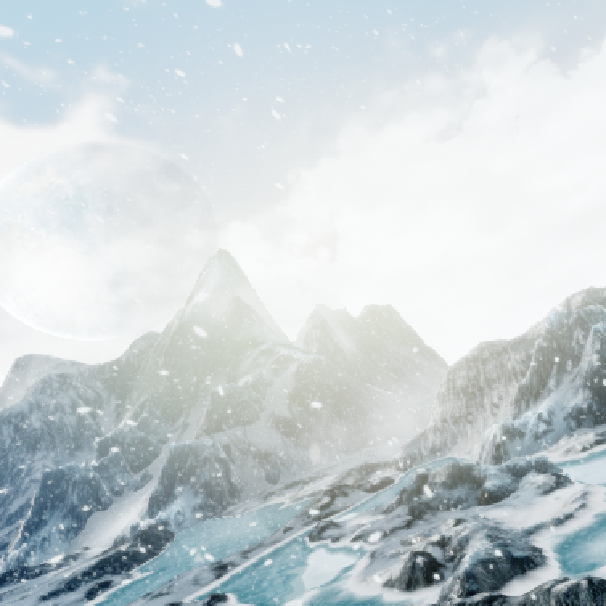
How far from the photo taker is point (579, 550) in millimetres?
9867

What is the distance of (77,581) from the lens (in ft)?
93.1

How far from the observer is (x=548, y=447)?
19160 millimetres

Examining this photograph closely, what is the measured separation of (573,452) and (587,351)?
7.59 m

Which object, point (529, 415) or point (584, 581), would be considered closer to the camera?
point (584, 581)

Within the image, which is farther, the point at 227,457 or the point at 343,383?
the point at 343,383

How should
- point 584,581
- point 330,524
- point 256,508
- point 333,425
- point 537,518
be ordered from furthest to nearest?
point 333,425 → point 256,508 → point 330,524 → point 537,518 → point 584,581

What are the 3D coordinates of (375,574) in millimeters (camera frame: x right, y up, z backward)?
(1750, -6112, -12233)

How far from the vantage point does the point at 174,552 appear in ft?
104

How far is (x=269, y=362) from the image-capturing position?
61869mm

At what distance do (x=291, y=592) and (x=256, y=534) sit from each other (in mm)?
12868

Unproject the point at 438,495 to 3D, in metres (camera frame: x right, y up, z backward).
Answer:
(4.24, -5.89, -15.99)

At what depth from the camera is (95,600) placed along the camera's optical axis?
2374 cm

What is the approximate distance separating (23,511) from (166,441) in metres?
29.9

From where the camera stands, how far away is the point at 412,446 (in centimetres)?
2999

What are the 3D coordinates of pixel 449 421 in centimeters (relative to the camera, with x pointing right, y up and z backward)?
(864, -690, -2974)

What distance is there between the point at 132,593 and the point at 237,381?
38.6 meters

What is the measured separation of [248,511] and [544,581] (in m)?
29.6

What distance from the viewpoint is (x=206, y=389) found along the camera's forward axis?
6589cm

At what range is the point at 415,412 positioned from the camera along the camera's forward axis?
59.1 meters

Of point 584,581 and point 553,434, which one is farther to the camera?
point 553,434

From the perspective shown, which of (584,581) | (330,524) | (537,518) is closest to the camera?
(584,581)

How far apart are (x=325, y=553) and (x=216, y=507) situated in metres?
26.3
